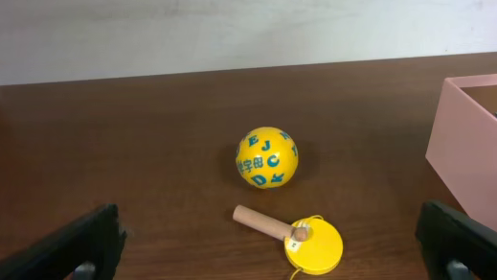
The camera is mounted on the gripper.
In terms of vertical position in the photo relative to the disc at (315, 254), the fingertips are further up.
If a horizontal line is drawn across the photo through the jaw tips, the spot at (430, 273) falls below it.
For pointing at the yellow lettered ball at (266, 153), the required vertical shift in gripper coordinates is down.
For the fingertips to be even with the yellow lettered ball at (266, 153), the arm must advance 18.1 cm.
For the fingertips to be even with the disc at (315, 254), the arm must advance 10.6 cm.
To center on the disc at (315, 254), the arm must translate right.
